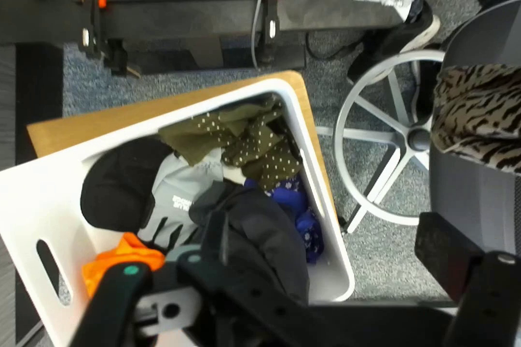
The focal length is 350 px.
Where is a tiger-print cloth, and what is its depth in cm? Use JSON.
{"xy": [498, 114], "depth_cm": 26.6}
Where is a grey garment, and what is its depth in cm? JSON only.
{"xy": [267, 253], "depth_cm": 46.3}
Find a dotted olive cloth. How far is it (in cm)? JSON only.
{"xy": [243, 128], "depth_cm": 48.7}
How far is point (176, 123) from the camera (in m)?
0.477
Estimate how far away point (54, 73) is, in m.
1.153
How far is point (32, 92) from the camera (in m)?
1.036
